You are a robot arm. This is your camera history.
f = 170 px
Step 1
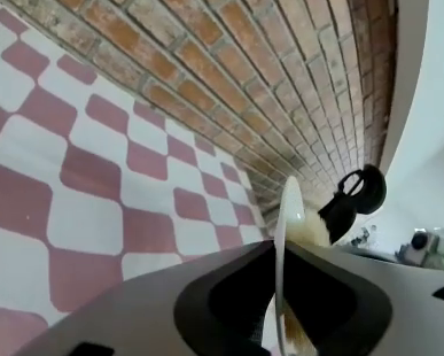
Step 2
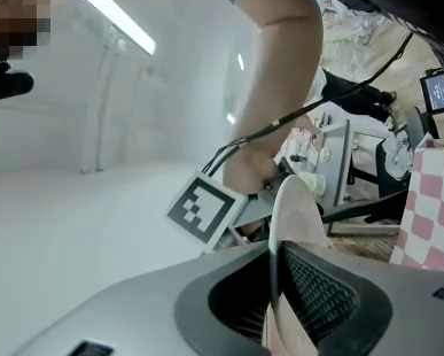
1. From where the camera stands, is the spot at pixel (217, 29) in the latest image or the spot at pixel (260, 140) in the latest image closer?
The closer one is the spot at pixel (260, 140) in the latest image.
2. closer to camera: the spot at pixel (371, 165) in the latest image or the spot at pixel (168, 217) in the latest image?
The spot at pixel (168, 217) in the latest image, it seems.
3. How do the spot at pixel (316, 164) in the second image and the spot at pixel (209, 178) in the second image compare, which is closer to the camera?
I'd say the spot at pixel (209, 178) in the second image.
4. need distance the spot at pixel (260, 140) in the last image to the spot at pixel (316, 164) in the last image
Somewhere around 1397 mm.
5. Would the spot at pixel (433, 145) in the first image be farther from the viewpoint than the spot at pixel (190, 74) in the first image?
Yes
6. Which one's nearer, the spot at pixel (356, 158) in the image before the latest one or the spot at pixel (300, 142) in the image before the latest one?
The spot at pixel (300, 142) in the image before the latest one, it seems.
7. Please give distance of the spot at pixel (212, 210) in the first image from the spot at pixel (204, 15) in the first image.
Roughly 403 mm.
